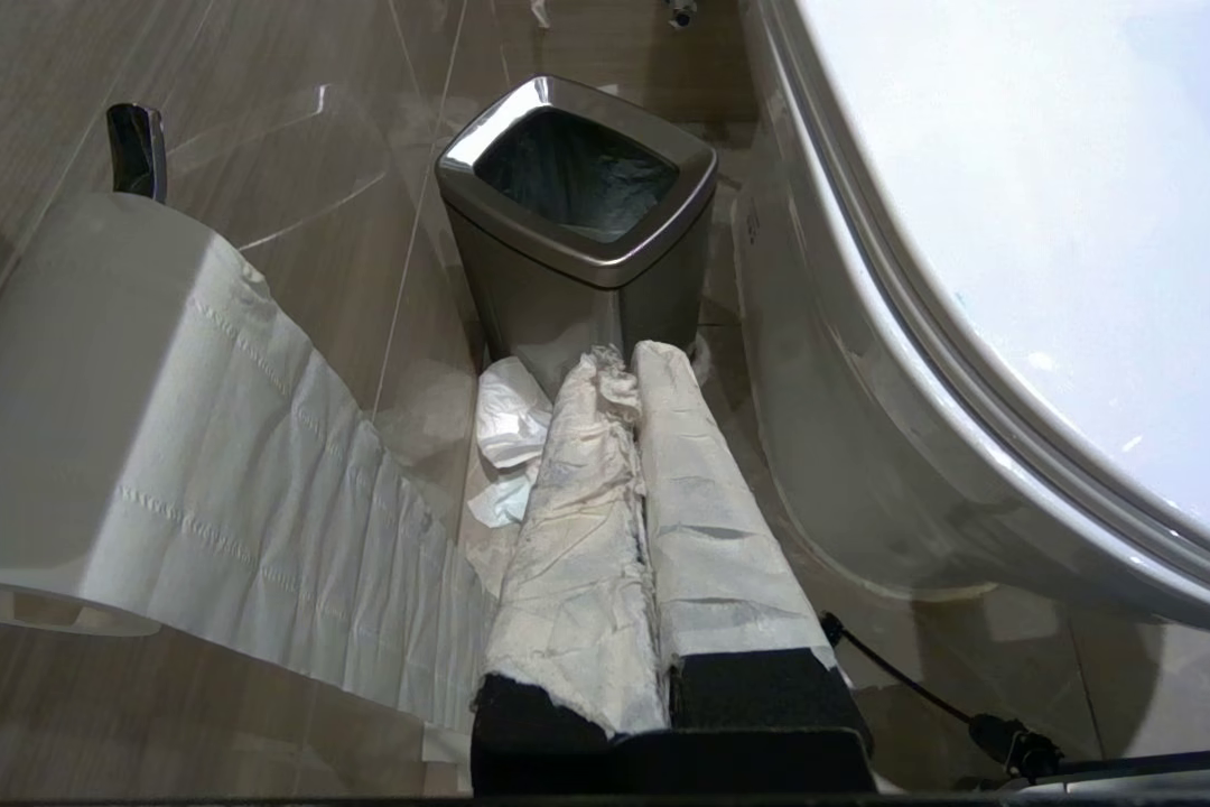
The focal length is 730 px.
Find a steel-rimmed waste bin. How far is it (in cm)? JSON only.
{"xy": [575, 203], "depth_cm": 75.1}
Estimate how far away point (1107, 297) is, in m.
0.34
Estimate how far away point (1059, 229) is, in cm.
36.3
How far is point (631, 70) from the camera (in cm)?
101.5
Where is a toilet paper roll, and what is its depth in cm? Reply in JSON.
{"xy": [62, 391], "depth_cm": 16.8}
